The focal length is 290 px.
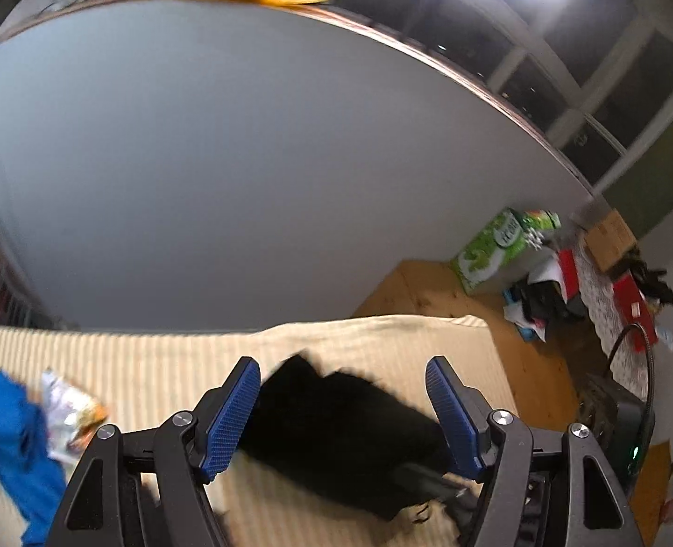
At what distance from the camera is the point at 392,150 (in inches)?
16.77

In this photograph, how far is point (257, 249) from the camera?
1.794 feet

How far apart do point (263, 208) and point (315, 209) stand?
0.093m

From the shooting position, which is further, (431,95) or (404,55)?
(431,95)

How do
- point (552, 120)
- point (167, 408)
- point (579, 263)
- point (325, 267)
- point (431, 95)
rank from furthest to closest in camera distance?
point (552, 120) > point (579, 263) > point (325, 267) > point (431, 95) > point (167, 408)

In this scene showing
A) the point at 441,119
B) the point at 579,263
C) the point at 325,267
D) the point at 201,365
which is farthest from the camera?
the point at 579,263

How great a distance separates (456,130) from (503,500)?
493 millimetres

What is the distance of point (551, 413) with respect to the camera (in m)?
0.642

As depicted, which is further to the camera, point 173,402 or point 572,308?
point 572,308

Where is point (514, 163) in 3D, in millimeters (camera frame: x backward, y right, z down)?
(-492, 372, -238)

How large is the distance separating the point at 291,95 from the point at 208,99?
10.5 centimetres

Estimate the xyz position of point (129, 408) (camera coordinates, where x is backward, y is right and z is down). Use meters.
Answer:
(-0.147, -0.148, 0.093)

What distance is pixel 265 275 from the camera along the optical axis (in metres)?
0.624

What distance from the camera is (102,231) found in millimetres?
381

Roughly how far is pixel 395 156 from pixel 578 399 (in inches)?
43.92

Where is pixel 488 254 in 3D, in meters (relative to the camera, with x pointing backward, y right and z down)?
(-0.680, 0.398, -0.054)

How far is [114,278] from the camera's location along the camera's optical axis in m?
0.479

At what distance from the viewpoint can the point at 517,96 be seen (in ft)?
3.535

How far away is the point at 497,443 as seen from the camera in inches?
2.42

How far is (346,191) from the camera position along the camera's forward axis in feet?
1.580

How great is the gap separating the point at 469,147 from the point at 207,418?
21.13 inches

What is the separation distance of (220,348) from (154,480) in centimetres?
11.6

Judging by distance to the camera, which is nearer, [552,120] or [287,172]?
[287,172]
